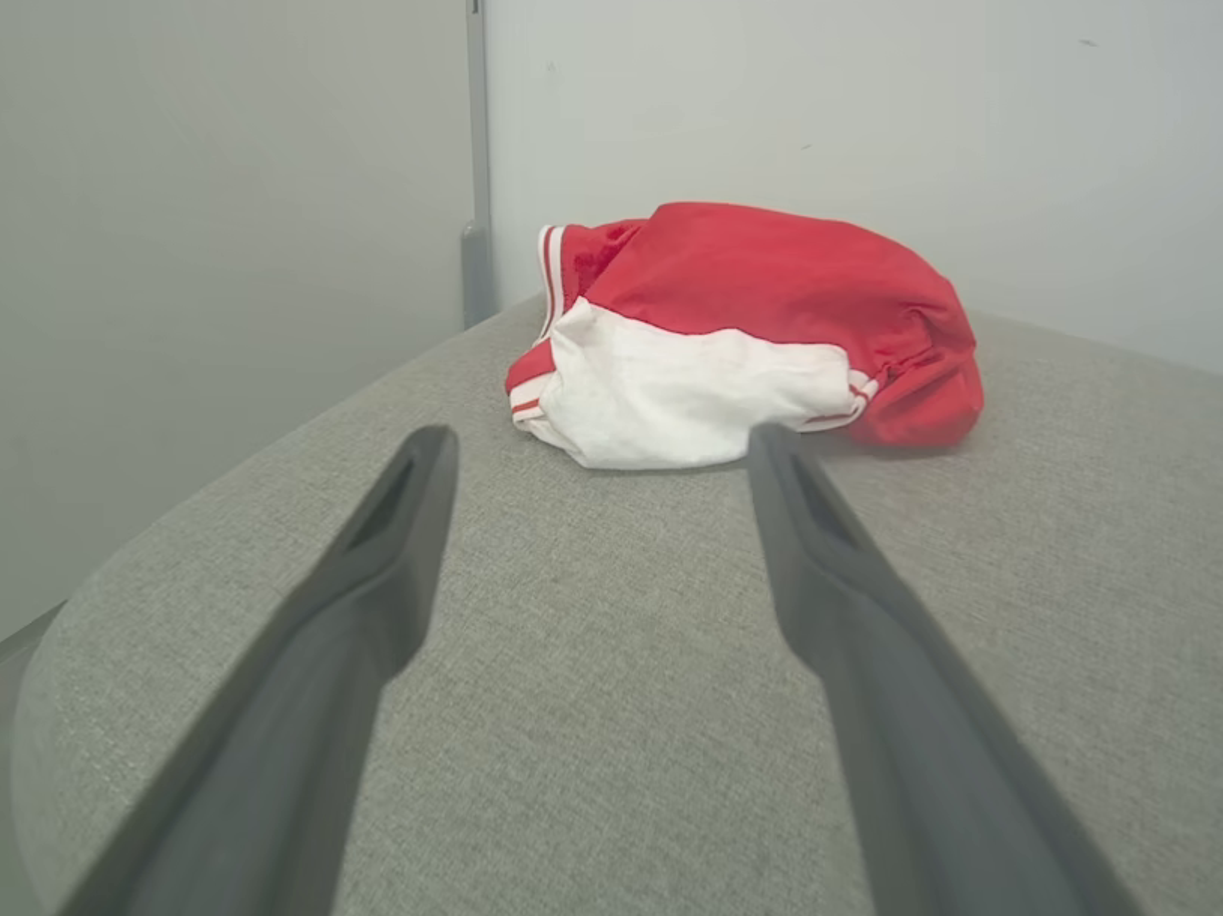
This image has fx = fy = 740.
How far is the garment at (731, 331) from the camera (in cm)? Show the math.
Real size: about 19.0 cm
Endpoints: (529, 349), (964, 311)
Size in pixels = sqrt((964 - 529)^2 + (349 - 311)^2) = 437 px
Distance from the camera = focal length * real size / size in pixels = 740 * 19.0 / 437 = 32.2 cm
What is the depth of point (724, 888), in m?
0.192
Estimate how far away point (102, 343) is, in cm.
57.5
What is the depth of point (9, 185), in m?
0.485
